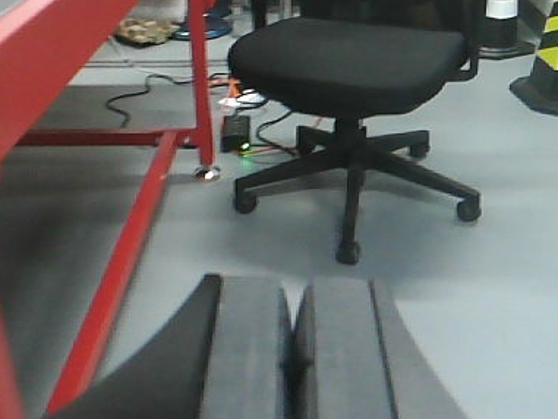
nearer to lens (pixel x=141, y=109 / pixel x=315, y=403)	pixel x=315, y=403
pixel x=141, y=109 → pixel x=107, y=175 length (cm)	46
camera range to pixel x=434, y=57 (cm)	153
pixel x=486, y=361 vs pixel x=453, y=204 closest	pixel x=486, y=361
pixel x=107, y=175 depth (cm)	205
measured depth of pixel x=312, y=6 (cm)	187
